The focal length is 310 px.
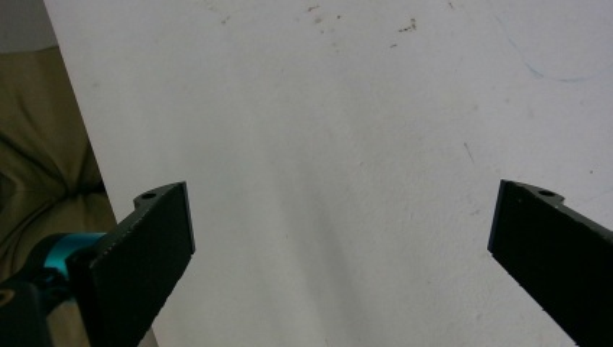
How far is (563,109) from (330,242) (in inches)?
7.02

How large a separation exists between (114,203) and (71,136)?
0.668ft

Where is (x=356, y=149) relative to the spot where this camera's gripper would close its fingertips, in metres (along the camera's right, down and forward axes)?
(0.025, -0.025, 0.096)

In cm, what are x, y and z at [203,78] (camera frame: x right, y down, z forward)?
(-7.2, -6.7, 22.0)

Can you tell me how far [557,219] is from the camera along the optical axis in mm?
75

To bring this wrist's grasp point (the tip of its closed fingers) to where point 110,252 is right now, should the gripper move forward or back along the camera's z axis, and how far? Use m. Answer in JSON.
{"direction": "back", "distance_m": 0.050}

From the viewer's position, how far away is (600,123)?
205mm

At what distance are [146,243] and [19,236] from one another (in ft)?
1.14

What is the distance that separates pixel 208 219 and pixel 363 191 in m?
0.10

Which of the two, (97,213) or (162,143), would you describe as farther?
(97,213)

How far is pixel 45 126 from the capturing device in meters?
0.34

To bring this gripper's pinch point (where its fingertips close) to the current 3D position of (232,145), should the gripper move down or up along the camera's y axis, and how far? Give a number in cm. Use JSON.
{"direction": "up", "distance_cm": 2.8}

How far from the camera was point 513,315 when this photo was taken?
0.631ft

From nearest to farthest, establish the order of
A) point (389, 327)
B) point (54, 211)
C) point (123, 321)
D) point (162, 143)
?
1. point (123, 321)
2. point (389, 327)
3. point (162, 143)
4. point (54, 211)

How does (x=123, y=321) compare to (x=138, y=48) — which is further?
(x=138, y=48)

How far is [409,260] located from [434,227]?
0.087 feet

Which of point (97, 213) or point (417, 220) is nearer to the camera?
point (417, 220)

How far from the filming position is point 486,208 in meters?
0.20

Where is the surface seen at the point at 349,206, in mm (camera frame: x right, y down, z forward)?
(29, 21, 204)

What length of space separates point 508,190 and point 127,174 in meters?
0.22

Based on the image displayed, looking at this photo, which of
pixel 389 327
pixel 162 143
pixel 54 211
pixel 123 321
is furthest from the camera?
pixel 54 211

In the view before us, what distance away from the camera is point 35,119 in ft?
1.11

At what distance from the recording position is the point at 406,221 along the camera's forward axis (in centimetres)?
20.1

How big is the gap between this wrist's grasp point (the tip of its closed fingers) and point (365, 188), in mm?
97

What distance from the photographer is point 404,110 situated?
21.1cm

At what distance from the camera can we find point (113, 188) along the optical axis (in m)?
0.21

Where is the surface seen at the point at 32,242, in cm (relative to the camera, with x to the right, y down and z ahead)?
(-27.0, 6.7, 30.8)
